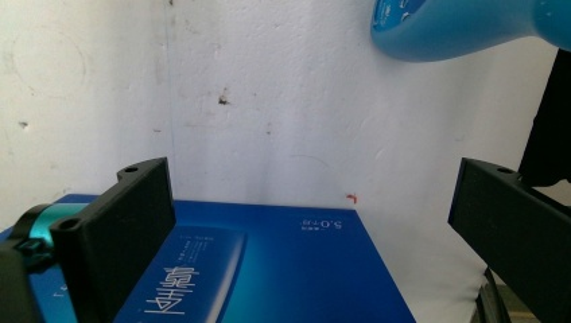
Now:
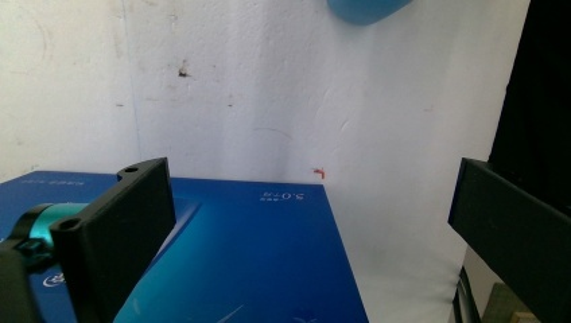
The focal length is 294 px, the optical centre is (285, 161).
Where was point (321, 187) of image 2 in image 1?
[354, 212]
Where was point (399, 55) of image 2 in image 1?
[435, 88]
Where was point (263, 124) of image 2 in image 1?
[300, 151]
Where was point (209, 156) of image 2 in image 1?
[245, 181]
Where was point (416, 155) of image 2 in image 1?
[445, 182]
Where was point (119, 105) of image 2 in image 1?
[156, 131]
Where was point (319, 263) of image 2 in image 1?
[378, 302]
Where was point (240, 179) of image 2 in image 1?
[274, 204]
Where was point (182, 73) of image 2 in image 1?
[222, 100]
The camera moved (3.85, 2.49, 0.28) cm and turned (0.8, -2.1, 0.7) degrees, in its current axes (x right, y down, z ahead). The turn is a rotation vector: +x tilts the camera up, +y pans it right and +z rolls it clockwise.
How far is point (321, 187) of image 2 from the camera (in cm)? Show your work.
In image 1: (354, 212)
Lens distortion: small
With the camera's turn undone = (354, 212) rotated by (-0.8, 2.1, -0.7) degrees = (366, 216)
Shift in x = 366 - 321 = 45 px
Pixels from centre = 366 - 285 = 81 px
Depth = (focal length × move right - pixels from centre × move ahead) / shift = (294 × 3.85 - 81 × 0.28) / 45 = (1131.9 - 22.68) / 45 = 1109.22 / 45 = 24.6 cm
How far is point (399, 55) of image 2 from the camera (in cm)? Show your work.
In image 1: (435, 88)
Lens distortion: small
With the camera's turn undone = (435, 88) rotated by (-0.8, 2.1, -0.7) degrees = (447, 89)
Shift in x = 447 - 399 = 48 px
Pixels from centre = 447 - 285 = 162 px
Depth = (focal length × move right - pixels from centre × move ahead) / shift = (294 × 3.85 - 162 × 0.28) / 48 = (1131.9 - 45.36) / 48 = 1086.54 / 48 = 22.6 cm
